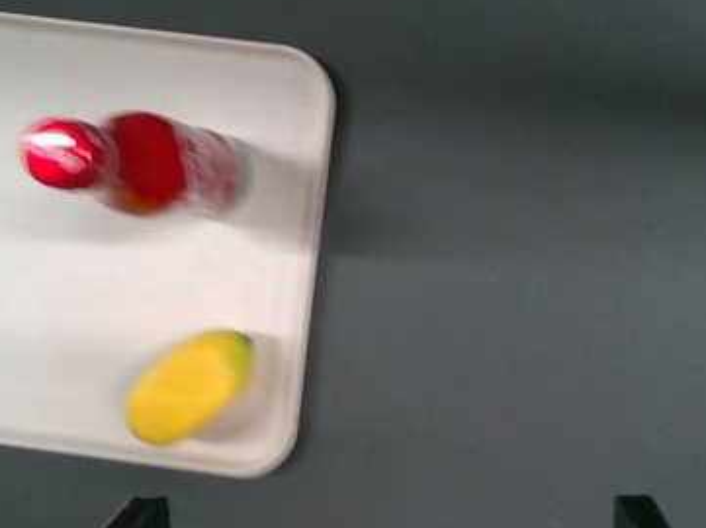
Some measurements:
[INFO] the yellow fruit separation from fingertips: 30.3 centimetres
